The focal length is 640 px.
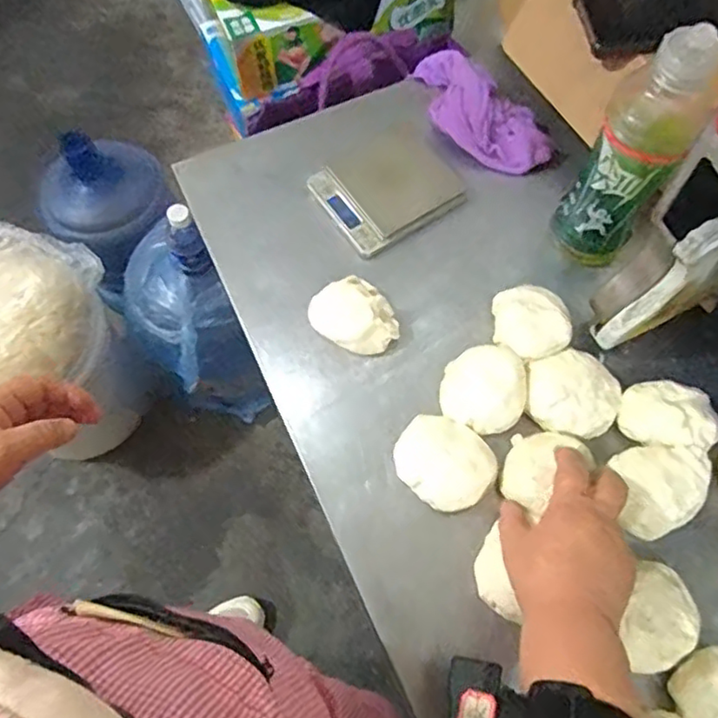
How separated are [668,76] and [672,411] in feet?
0.821

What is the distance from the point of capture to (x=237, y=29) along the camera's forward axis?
35.49 inches

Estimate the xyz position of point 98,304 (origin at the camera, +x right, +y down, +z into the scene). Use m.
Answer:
(-0.425, -0.089, 1.040)

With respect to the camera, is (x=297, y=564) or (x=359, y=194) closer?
(x=359, y=194)

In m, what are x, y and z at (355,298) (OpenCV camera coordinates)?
(-0.003, -0.053, 0.556)

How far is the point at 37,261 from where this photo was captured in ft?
3.408

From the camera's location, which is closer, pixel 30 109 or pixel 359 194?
pixel 359 194

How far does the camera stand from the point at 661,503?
0.488 metres

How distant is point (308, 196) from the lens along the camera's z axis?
24.84 inches

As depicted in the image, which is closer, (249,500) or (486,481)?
(486,481)

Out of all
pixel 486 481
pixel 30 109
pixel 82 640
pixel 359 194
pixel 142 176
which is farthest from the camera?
pixel 30 109

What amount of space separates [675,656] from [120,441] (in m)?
1.150

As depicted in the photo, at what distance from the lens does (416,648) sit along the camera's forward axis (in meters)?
0.483

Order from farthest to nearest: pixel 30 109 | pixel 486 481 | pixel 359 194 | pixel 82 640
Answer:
pixel 30 109 > pixel 359 194 > pixel 486 481 > pixel 82 640

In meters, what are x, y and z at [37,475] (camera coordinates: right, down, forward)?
(-0.658, 0.239, 1.305)

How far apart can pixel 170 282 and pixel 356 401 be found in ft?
2.031

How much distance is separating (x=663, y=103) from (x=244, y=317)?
0.375m

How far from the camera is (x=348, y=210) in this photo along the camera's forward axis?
0.614 meters

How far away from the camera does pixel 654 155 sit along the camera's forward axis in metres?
0.473

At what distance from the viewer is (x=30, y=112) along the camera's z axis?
173.3 centimetres

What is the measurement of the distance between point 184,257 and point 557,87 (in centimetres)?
62.1

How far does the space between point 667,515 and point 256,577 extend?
3.018 feet

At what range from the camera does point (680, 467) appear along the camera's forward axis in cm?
49.9
